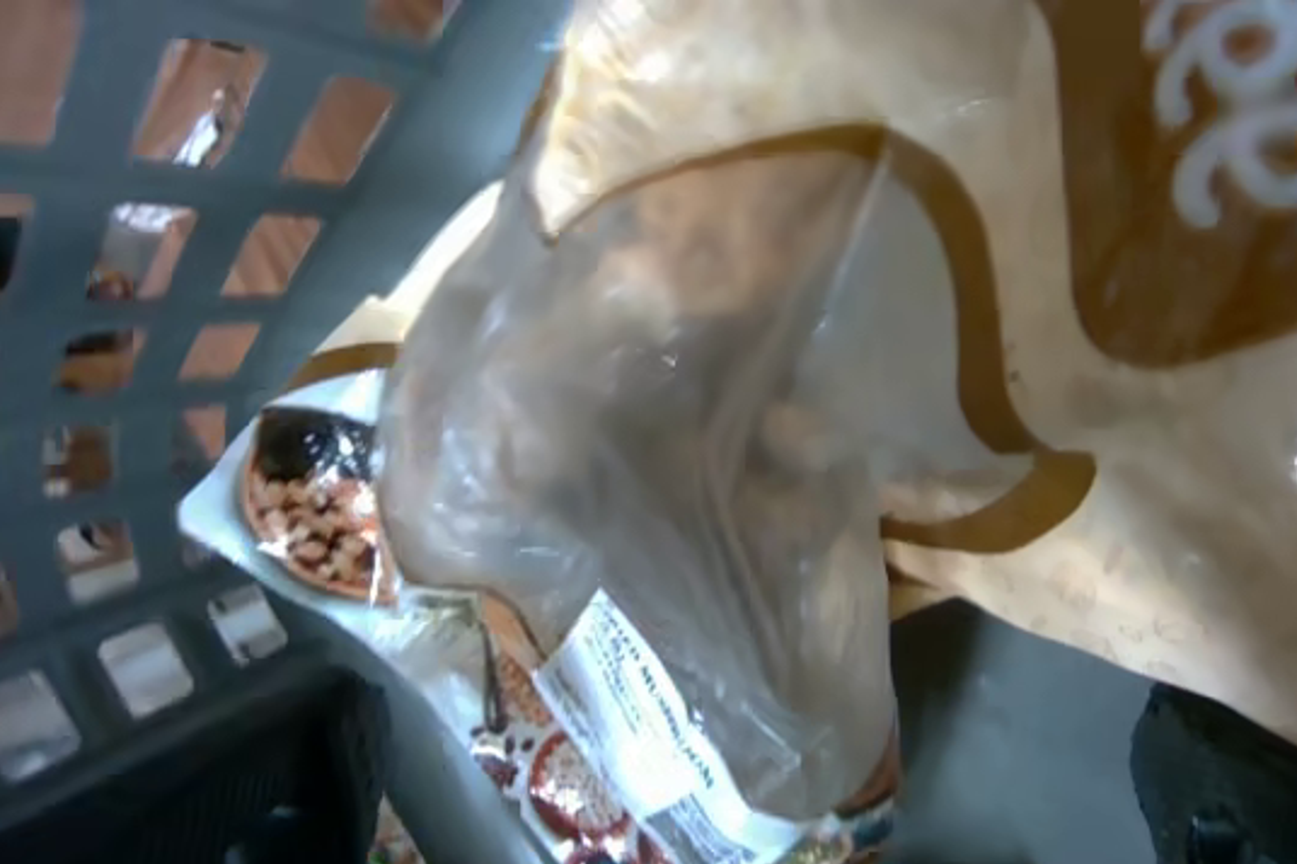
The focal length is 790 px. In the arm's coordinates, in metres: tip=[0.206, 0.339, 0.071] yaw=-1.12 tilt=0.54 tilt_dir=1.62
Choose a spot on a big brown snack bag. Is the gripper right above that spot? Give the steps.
Big brown snack bag: pixel (1237, 364)
Where the gripper would land: (815, 646)
Gap right in the picture ≈ 0.046 m
Gap up in the picture ≈ 0.041 m
Picture right, in the arm's axes = (cos(yaw), sin(yaw)) = (cos(-1.12), sin(-1.12)) = (0.436, -0.900)
Picture up, in the arm's axes = (-sin(yaw), cos(yaw)) = (0.900, 0.436)
Move = gap right × picture right + gap up × picture up = 0.046 × (0.436, -0.900) + 0.041 × (0.900, 0.436) = (0.057, -0.024) m
Target = tip + move = (0.206, 0.339) + (0.057, -0.024) = (0.263, 0.315) m
Length of the move = √(0.057² + (-0.024)²) = 0.062 m
Lined up (within 0.02 m)? 0.062 ≥ 0.02, so no
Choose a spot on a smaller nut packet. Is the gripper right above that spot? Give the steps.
Smaller nut packet: pixel (318, 523)
Where the gripper would land: (815, 646)
Gap right in the picture ≈ -0.102 m
Gap up in the picture ≈ 0.002 m
Picture right, in the arm's axes = (cos(yaw), sin(yaw)) = (cos(-1.12), sin(-1.12)) = (0.436, -0.900)
Picture up, in the arm's axes = (-sin(yaw), cos(yaw)) = (0.900, 0.436)
Move = gap right × picture right + gap up × picture up = -0.102 × (0.436, -0.900) + 0.002 × (0.900, 0.436) = (-0.043, 0.093) m
Target = tip + move = (0.206, 0.339) + (-0.043, 0.093) = (0.163, 0.432) m
Length of the move = √((-0.043)² + 0.093²) = 0.102 m
Lined up (within 0.02 m)? 0.102 ≥ 0.02, so no
